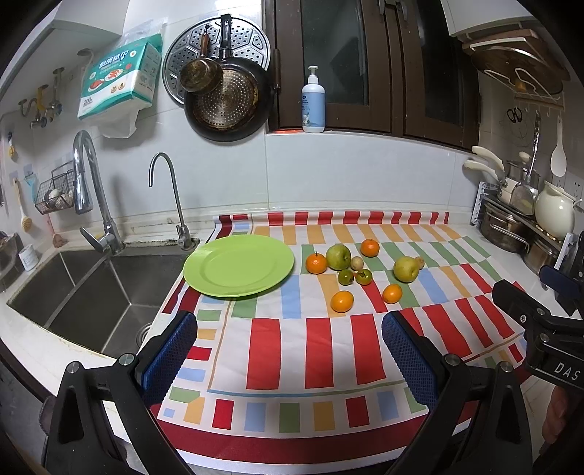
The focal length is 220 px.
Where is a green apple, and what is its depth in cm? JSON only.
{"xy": [337, 254], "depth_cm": 40.7}
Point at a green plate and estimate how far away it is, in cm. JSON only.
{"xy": [242, 264], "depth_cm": 44.3}
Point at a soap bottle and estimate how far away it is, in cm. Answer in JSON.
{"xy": [313, 93], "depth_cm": 45.9}
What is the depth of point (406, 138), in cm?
56.6
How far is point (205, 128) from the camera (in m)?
0.466
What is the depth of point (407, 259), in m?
0.372
